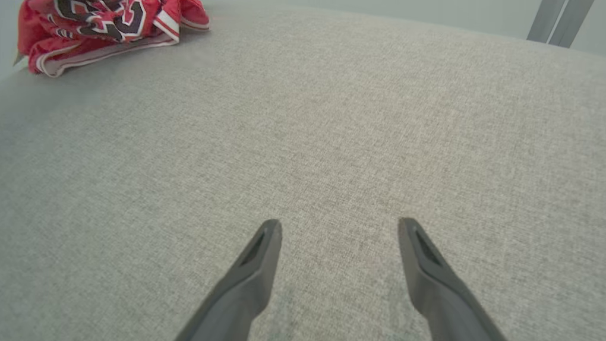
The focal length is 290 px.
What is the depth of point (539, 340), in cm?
11.5
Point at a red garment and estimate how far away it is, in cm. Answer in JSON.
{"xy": [76, 31], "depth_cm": 27.6}
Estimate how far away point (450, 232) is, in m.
0.145
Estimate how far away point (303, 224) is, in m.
0.156
